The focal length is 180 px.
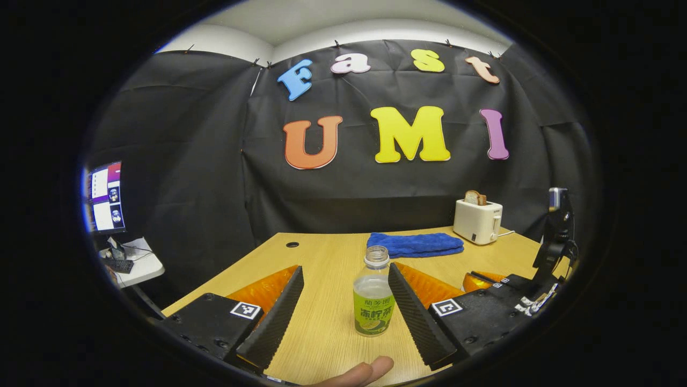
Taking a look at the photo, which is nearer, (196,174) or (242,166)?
(196,174)

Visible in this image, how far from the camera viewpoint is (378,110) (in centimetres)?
64.7

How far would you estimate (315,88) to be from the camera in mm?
719

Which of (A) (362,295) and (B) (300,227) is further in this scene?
(B) (300,227)

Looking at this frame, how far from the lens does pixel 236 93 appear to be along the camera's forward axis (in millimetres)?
668

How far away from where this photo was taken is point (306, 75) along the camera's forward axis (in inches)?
28.40

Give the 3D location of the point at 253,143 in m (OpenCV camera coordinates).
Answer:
(-0.468, -0.314, 0.764)

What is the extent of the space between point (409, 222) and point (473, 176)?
0.387 m

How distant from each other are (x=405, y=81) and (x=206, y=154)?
3.365 feet

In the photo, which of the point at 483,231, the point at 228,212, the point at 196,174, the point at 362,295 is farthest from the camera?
the point at 228,212

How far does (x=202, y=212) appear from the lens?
1.897 feet

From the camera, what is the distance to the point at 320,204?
74.1 centimetres

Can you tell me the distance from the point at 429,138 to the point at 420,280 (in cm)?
69.9

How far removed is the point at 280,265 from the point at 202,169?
0.597 m

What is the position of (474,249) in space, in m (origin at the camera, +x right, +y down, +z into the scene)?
(0.432, 0.195, 0.422)

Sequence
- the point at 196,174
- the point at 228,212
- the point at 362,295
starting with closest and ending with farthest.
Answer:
the point at 362,295 → the point at 196,174 → the point at 228,212

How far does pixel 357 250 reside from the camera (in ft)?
1.834

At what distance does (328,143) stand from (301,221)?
42.5 centimetres

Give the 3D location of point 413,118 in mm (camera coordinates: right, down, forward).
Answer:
(302, -385, 627)

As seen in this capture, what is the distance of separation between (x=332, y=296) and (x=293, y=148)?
2.301 ft

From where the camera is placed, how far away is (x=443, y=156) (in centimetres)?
62.7

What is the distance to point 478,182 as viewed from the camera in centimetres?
60.6

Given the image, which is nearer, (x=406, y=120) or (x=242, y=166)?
(x=406, y=120)
